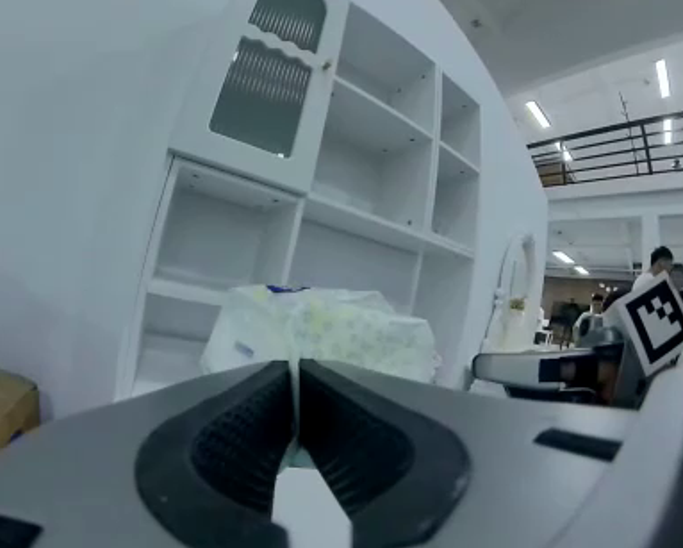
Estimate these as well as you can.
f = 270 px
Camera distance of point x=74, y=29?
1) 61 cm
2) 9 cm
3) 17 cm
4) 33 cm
4
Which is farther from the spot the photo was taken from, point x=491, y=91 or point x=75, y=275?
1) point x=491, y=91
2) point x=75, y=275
1
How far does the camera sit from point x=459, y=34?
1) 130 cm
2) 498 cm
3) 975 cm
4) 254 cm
1
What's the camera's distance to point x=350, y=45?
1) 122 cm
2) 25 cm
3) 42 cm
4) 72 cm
4
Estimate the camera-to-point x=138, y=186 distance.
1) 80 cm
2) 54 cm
2
